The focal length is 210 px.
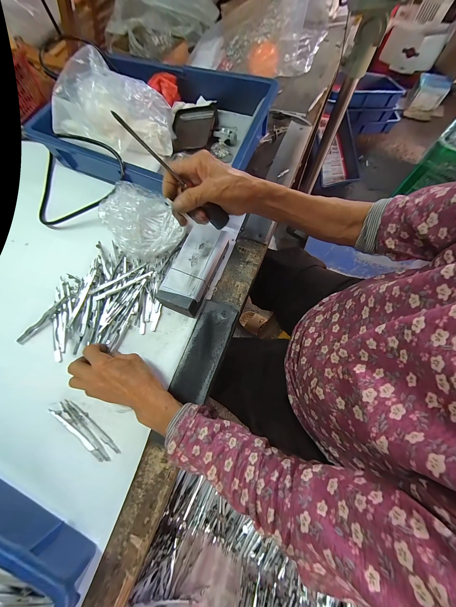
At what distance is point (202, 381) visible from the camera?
30.5cm

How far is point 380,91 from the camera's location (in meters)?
1.26

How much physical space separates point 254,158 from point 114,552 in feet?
2.28

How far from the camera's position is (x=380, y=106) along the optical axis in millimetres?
1308

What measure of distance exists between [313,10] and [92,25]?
100.1 cm

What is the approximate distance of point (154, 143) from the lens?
0.42 metres

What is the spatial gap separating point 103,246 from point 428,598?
20.90 inches

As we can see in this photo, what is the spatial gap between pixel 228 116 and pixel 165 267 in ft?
1.31

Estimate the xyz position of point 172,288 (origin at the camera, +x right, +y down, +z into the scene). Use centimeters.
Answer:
(-8.4, -2.3, 32.0)

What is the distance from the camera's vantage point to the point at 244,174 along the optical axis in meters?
0.25

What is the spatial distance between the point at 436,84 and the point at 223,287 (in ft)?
7.40

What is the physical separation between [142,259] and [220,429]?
30.4 cm

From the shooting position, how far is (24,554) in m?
0.21

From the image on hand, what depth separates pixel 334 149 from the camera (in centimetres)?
128.8

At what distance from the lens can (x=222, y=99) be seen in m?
0.46

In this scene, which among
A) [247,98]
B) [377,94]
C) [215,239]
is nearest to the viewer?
[215,239]

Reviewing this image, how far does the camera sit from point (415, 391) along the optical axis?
0.18 m

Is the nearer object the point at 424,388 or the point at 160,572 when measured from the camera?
the point at 424,388

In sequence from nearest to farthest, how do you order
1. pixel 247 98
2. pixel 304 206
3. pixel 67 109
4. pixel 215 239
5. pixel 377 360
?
pixel 377 360 < pixel 304 206 < pixel 215 239 < pixel 67 109 < pixel 247 98

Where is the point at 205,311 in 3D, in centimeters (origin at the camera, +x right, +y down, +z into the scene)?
(-3.6, 1.3, 34.1)

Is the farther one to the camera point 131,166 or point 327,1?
point 327,1

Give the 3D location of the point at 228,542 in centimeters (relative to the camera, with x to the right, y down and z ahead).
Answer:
(0.2, 39.5, 34.5)

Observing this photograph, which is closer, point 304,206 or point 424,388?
point 424,388
